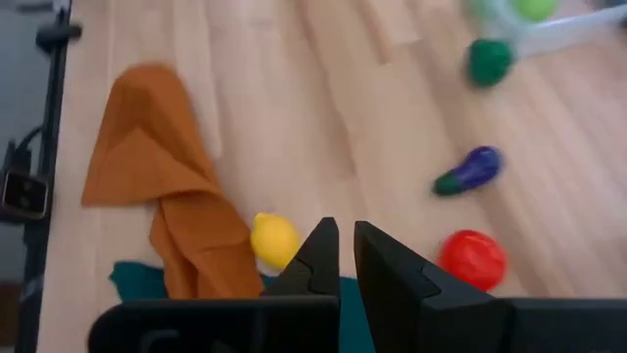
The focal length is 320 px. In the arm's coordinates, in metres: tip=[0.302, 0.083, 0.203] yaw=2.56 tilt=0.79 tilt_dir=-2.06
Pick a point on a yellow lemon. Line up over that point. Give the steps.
Yellow lemon: at (275, 236)
Where the gripper would land: (342, 291)
Offset right in the picture ≈ -0.058 m
Offset up in the picture ≈ 0.042 m
Picture right, in the arm's axes = (cos(yaw), sin(yaw)) = (cos(2.56), sin(2.56)) = (-0.836, 0.549)
Picture up, in the arm's axes = (-sin(yaw), cos(yaw)) = (-0.549, -0.836)
Move = offset right × picture right + offset up × picture up = -0.058 × (-0.836, 0.549) + 0.042 × (-0.549, -0.836) = (0.025, -0.067) m
Target = tip + move = (0.302, 0.083) + (0.025, -0.067) = (0.327, 0.016) m
Length of the move = √(0.025² + (-0.067)²) = 0.072 m
Lined up to begin with (within 0.02 m)? 0.072 ≥ 0.02, so no
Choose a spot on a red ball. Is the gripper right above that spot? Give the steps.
Red ball: at (473, 260)
Where the gripper would land: (342, 291)
Offset right in the picture ≈ 0.112 m
Offset up in the picture ≈ 0.021 m
Picture right, in the arm's axes = (cos(yaw), sin(yaw)) = (cos(2.56), sin(2.56)) = (-0.836, 0.549)
Picture up, in the arm's axes = (-sin(yaw), cos(yaw)) = (-0.549, -0.836)
Move = offset right × picture right + offset up × picture up = 0.112 × (-0.836, 0.549) + 0.021 × (-0.549, -0.836) = (-0.105, 0.044) m
Target = tip + move = (0.302, 0.083) + (-0.105, 0.044) = (0.197, 0.127) m
Length of the move = √((-0.105)² + 0.044²) = 0.114 m
Lined up (within 0.02 m)? 0.114 ≥ 0.02, so no
